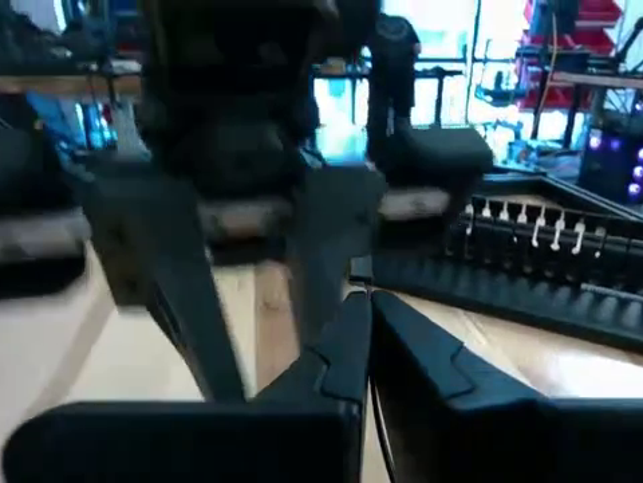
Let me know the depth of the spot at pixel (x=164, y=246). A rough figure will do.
about 123 mm
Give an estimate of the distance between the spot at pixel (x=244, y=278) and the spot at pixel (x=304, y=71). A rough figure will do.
about 198 mm
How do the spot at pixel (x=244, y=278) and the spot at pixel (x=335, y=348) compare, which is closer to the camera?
the spot at pixel (x=335, y=348)
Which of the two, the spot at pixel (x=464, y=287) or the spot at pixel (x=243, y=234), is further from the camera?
the spot at pixel (x=464, y=287)
